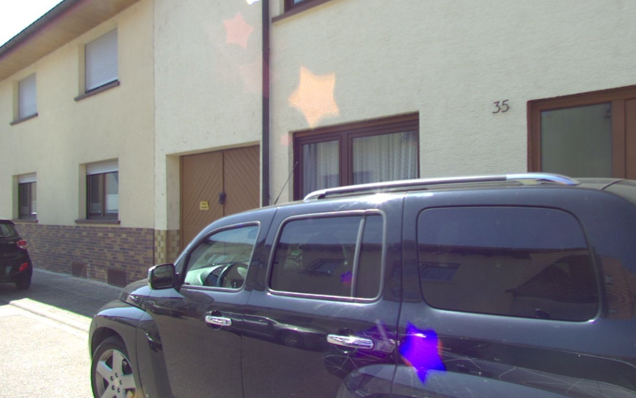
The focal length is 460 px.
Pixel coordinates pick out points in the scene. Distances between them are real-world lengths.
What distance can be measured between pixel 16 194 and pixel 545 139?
14430 millimetres

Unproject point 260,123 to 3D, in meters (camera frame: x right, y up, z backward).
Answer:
(-0.82, 1.05, -6.63)

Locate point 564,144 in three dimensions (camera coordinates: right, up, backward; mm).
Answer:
(2209, 476, -4196)

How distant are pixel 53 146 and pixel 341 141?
29.4ft

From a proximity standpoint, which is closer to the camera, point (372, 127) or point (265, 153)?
point (372, 127)

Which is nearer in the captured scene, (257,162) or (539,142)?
(539,142)

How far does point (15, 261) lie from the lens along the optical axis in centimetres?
872

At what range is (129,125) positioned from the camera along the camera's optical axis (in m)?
9.07

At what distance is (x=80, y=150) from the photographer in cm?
1053

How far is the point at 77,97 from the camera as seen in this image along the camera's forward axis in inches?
419

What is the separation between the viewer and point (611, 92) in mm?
3943

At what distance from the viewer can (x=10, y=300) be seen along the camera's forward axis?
817cm

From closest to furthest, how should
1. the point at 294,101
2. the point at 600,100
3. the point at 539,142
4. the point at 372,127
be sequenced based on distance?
the point at 600,100
the point at 539,142
the point at 372,127
the point at 294,101

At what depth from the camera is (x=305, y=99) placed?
239 inches

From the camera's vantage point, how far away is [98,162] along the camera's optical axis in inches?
405

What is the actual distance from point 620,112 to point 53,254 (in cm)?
1183

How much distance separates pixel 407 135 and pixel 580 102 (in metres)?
1.87

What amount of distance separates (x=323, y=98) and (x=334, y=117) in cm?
28

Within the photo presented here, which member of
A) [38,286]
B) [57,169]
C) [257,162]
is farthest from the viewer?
[57,169]

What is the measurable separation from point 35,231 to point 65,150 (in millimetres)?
2649

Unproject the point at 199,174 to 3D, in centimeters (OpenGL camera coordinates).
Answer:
(-207, 42, -805)

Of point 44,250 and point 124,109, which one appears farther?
point 44,250

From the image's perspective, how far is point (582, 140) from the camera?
4.16 meters
